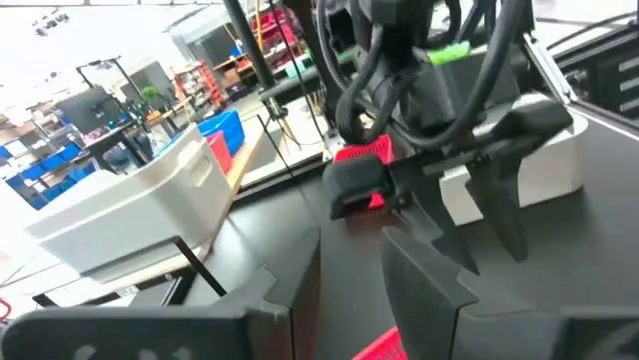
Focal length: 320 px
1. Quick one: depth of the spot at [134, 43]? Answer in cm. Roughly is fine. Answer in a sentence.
The camera is separated from the spot at [134, 43] by 383 centimeters.
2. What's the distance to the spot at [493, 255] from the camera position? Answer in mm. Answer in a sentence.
The distance from the camera to the spot at [493, 255] is 361 millimeters.
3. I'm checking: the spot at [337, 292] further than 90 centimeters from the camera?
no
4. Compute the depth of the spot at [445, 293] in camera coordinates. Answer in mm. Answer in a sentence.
The camera sees the spot at [445, 293] at a depth of 62 millimeters.
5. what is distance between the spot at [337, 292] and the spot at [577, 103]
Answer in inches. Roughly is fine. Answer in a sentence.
The 3D distance between the spot at [337, 292] and the spot at [577, 103] comes to 19 inches.
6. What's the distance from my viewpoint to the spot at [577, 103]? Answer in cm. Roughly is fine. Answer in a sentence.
Measured from the camera, the spot at [577, 103] is 53 centimeters away.
